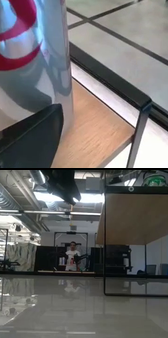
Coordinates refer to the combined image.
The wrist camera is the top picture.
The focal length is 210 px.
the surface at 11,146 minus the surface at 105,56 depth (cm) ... -190.7
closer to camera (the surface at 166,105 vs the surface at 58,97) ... surface at 58,97
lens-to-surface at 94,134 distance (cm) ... 14.4
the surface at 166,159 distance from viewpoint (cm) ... 27.7
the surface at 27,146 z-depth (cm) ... 7.8
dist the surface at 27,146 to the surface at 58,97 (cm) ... 4.2
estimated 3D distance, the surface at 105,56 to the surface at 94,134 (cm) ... 186.7
